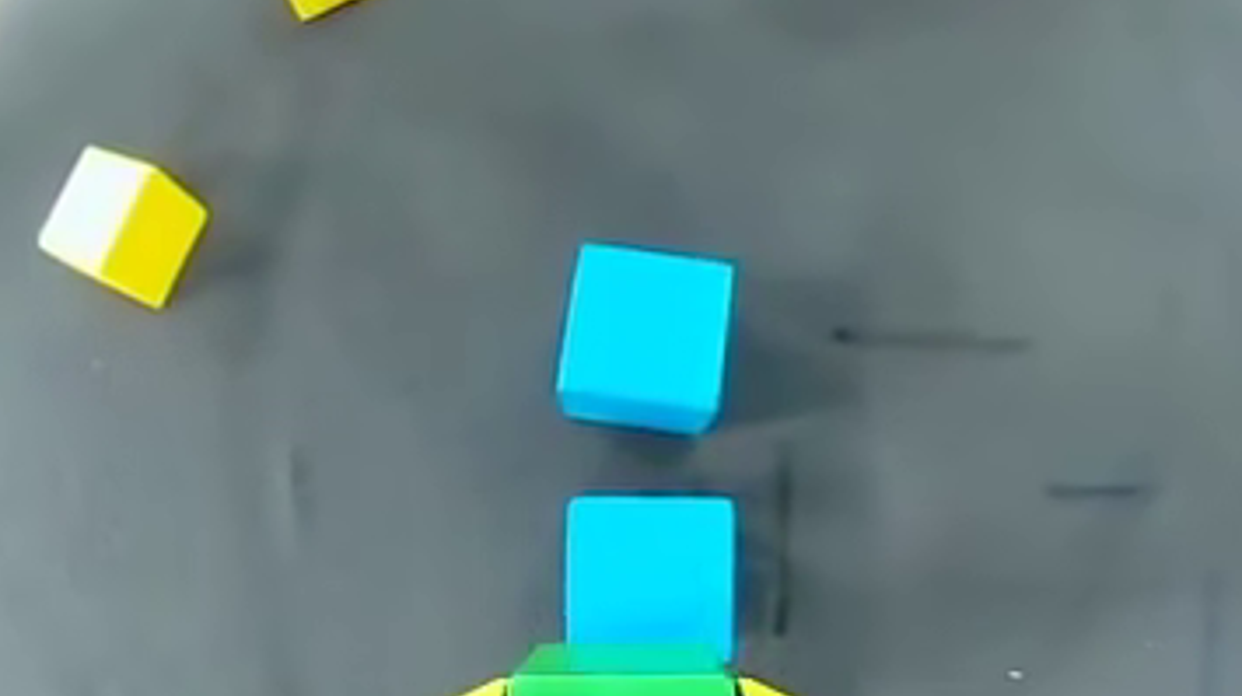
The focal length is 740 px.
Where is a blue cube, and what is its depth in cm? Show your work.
Pixel: (645, 323)
Edge pixels: (563, 329), (726, 351)
Apparent size = sqrt((726 - 563)**2 + (351 - 329)**2) = 164 px
Actual size ~ 3.1 cm
Depth = focal length * actual size / apparent size = 740 * 3.1 / 164 = 14.0 cm
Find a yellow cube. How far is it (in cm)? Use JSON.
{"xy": [124, 222], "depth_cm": 14.1}
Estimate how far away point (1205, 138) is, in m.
0.184
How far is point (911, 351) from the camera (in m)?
0.169
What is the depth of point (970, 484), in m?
0.164
